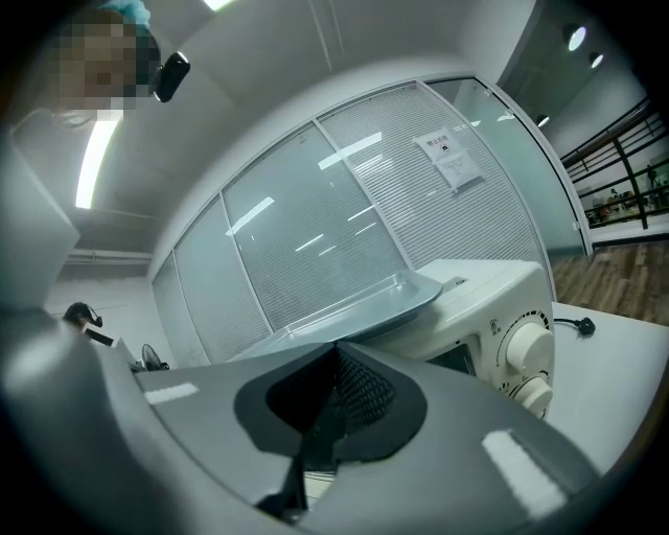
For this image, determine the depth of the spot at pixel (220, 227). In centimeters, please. 122.5cm
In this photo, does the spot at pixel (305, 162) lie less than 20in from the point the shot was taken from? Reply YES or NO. NO
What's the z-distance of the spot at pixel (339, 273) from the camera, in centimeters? 98.1cm
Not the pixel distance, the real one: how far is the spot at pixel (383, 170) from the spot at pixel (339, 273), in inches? 28.6in
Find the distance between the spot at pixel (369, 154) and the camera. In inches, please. 36.8in
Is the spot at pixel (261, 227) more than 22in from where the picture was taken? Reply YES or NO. YES
